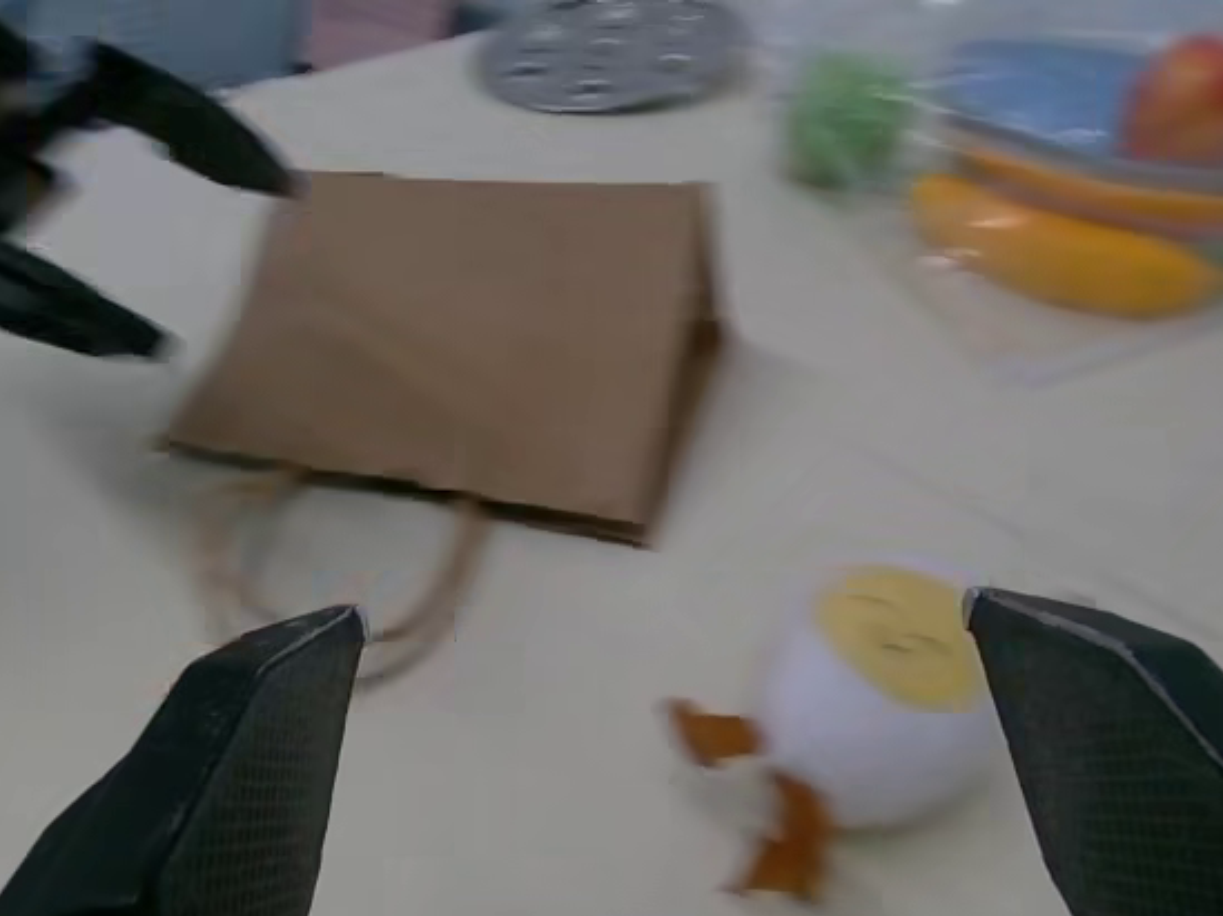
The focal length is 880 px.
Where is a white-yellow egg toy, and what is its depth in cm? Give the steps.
Pixel: (872, 725)
Edge pixels: (780, 642), (910, 820)
Span in the image = √((910 - 780)² + (820 - 642)²) = 220 px
Real span ≈ 5.3 cm
Depth = focal length · real span / span in the image = 880 · 5.3 / 220 = 21.2 cm
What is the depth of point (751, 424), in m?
0.364
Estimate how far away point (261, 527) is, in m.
0.321
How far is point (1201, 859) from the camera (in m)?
0.064
